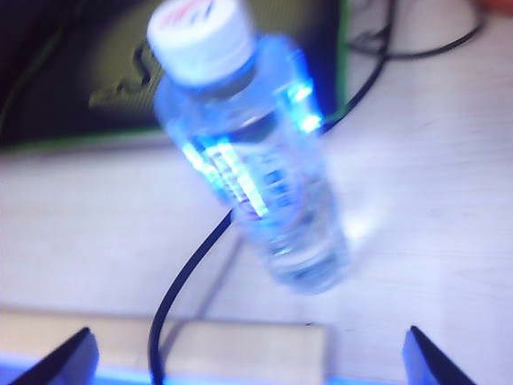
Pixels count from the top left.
remaining stroke from the fingertips to the white cap:
6.5cm.
side offset from the gripper to the white cap:
Left: 1.9cm.
